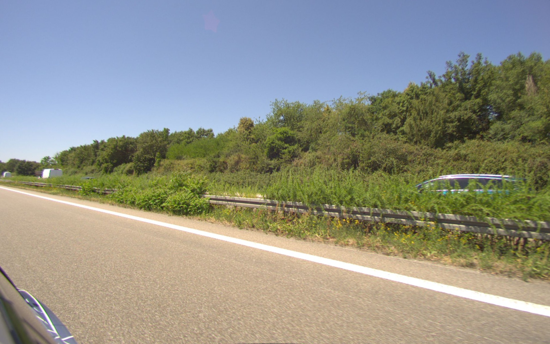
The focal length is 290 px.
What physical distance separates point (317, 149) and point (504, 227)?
29.9 metres

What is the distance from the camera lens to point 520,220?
4.93 metres

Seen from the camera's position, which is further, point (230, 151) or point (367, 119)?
point (230, 151)

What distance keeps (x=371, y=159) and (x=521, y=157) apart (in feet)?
38.9

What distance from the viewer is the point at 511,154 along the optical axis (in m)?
22.8

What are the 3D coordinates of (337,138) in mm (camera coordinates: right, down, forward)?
(7724, -3605, 32896)

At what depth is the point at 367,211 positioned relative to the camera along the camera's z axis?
268 inches

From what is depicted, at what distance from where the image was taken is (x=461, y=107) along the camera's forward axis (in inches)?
1064

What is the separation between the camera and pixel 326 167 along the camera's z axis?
34562mm

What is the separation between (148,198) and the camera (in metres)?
12.6

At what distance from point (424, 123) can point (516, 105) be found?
25.1ft

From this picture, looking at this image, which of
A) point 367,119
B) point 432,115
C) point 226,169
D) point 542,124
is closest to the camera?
point 542,124

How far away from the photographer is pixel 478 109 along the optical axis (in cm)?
2862

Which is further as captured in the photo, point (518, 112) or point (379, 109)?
point (379, 109)

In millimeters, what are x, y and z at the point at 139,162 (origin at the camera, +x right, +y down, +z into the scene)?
(-30623, -1861, 66925)

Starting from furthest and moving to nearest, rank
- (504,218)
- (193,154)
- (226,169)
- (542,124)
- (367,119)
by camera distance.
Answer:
(193,154) → (226,169) → (367,119) → (542,124) → (504,218)

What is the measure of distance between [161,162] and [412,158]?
54869 millimetres

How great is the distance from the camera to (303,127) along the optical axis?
39.7 meters

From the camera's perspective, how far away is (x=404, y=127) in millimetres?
31089

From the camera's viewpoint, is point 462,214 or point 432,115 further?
point 432,115

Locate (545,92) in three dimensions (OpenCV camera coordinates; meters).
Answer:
(23.87, -6.66, 24.85)

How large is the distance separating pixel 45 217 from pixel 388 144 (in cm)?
2859

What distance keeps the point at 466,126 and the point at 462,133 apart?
70 cm
